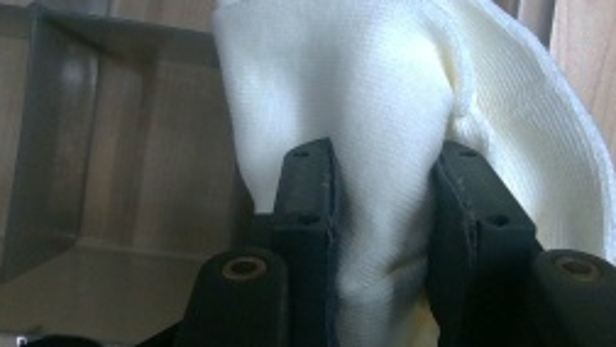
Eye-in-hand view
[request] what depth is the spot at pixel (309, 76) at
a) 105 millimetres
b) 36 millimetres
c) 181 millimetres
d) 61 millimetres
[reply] a) 105 millimetres
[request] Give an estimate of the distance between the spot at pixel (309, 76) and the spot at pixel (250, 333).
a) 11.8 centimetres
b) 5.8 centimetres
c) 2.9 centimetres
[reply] b) 5.8 centimetres
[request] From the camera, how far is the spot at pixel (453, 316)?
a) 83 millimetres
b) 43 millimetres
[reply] a) 83 millimetres
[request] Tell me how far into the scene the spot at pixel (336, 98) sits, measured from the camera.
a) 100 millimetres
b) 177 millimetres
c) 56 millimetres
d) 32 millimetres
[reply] a) 100 millimetres
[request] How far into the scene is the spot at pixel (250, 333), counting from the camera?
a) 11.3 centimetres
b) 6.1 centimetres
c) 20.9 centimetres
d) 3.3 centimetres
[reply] b) 6.1 centimetres
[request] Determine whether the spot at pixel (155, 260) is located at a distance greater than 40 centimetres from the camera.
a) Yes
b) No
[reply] b) No
